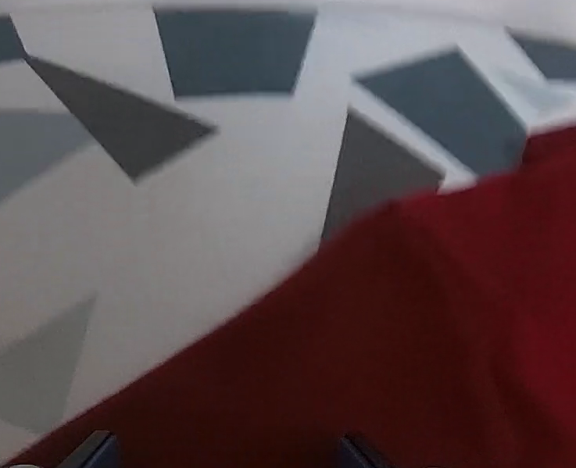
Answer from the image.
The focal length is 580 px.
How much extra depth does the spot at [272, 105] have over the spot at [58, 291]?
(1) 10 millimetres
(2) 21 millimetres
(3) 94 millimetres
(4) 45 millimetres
3
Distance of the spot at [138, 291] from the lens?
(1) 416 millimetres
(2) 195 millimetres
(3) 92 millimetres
2
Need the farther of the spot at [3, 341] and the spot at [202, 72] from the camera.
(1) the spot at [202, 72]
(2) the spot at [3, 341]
1
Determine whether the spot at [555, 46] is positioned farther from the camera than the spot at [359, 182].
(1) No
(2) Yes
2
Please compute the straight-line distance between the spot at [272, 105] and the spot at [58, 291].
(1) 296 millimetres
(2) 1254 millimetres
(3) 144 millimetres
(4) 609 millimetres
3
